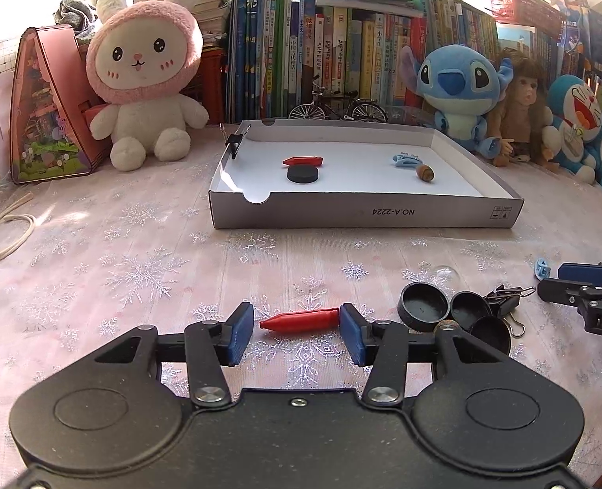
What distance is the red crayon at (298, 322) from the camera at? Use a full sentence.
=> By my estimate, the red crayon at (298, 322) is 6.2 inches from the camera.
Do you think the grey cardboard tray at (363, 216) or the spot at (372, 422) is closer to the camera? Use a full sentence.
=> Of the grey cardboard tray at (363, 216) and the spot at (372, 422), the one in front from the camera's view is the spot at (372, 422).
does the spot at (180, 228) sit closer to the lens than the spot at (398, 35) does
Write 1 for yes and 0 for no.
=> 1
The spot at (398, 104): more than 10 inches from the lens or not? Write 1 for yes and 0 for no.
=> 1
